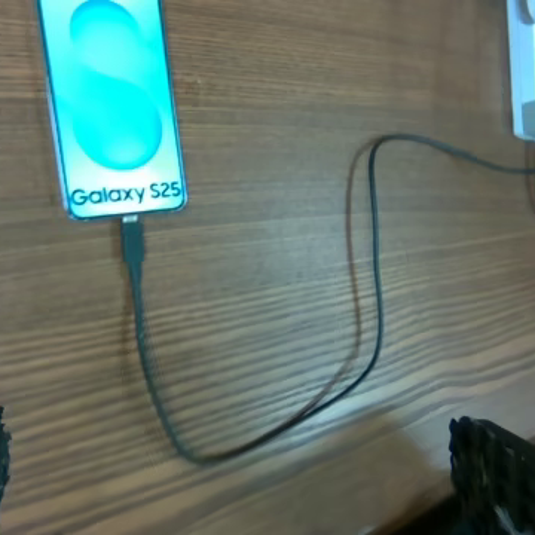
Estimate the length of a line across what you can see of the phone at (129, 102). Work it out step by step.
Physical size ≈ 6.9 cm
Opposite edges: (51, 113), (173, 96)
Size in the image = √((173 - 51)² + (113 - 96)²) = 123 px
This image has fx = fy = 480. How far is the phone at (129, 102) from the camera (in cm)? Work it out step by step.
Distance = focal length · physical size / size in the image = 480 · 6.9 / 123 = 26.9 cm
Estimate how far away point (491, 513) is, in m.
0.09
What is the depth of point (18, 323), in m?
0.25
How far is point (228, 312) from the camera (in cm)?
31.5
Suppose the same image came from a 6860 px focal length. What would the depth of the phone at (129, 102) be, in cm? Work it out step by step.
Distance = focal length · physical size / size in the image = 6860 · 6.9 / 123 = 384.8 cm
